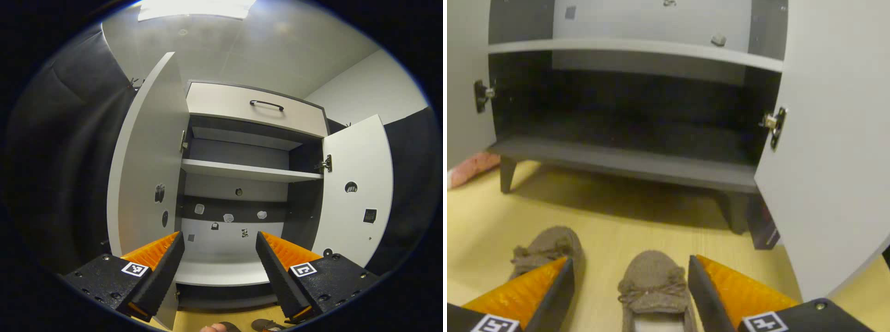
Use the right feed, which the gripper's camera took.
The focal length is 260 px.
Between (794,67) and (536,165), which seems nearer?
(794,67)

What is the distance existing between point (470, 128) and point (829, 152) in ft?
1.610

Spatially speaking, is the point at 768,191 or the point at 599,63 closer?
the point at 768,191

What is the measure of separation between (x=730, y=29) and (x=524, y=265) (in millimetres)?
672

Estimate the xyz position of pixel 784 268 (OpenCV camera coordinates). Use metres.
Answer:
(0.204, 0.196, 0.368)

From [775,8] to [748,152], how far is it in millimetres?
327

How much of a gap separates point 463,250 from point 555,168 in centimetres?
31.6

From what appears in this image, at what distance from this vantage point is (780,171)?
0.303m

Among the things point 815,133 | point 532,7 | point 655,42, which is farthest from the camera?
point 532,7

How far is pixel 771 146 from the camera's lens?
338 millimetres

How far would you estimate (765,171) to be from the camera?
348 mm

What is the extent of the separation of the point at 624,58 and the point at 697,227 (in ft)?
1.610

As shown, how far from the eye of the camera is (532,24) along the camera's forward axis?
430 millimetres

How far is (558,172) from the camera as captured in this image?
1.775 ft

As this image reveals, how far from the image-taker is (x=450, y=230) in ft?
0.994

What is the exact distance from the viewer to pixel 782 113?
31.1 cm

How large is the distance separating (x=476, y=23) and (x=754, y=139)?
555 millimetres

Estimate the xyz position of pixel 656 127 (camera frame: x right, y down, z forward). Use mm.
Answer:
(-26, -102, 573)

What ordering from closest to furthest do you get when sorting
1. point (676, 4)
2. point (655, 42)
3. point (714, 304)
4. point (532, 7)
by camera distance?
point (714, 304)
point (655, 42)
point (532, 7)
point (676, 4)

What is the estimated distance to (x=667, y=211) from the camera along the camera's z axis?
1.562 ft

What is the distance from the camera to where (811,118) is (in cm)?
24.2

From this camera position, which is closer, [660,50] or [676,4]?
[660,50]

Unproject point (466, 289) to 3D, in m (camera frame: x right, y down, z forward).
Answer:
(-0.267, 0.201, 0.221)
